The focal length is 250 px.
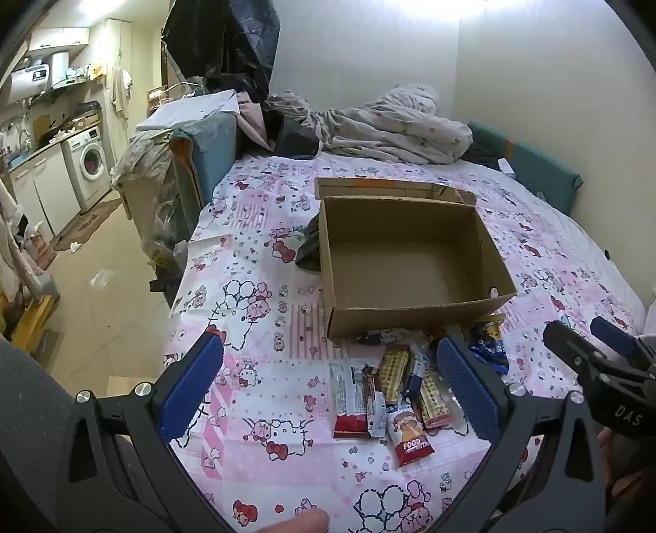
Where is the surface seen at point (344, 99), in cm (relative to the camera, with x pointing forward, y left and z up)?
(145.9, -9.8, 111.1)

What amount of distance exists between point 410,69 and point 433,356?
1.868 metres

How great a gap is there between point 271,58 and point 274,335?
1238 millimetres

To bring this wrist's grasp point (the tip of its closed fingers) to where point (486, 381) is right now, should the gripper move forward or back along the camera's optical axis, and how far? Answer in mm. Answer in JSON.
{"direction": "back", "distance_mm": 61}

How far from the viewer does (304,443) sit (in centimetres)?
22.0

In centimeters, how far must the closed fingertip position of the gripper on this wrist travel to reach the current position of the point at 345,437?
18.5

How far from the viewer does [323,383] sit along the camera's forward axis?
286 mm

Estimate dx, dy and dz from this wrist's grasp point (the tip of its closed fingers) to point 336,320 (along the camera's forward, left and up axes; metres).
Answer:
(0.162, -0.008, -0.033)

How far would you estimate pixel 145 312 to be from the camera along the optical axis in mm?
869

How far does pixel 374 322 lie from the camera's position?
306 millimetres

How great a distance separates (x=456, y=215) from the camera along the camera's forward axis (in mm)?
413

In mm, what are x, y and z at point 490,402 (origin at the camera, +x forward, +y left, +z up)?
(61, -52, -45)

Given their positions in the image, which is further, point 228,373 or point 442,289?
point 442,289

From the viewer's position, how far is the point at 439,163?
1088mm

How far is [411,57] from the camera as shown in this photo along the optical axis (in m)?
1.283

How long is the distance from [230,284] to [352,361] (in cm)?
23.5

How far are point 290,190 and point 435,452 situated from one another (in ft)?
2.160

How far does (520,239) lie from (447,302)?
40.4cm

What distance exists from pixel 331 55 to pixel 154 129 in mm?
1257

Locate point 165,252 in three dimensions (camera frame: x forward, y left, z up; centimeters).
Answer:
(65.0, 50.0, 3.0)

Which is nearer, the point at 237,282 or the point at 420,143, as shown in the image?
the point at 237,282

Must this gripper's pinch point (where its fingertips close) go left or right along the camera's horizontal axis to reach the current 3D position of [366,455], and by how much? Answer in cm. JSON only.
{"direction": "right", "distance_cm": 4.0}

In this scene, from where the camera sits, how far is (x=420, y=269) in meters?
0.431

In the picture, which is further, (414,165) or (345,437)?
(414,165)

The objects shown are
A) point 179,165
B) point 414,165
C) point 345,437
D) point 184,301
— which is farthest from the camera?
point 414,165

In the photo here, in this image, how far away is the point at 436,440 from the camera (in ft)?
0.725

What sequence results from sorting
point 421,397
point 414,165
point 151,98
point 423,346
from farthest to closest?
point 151,98 → point 414,165 → point 423,346 → point 421,397
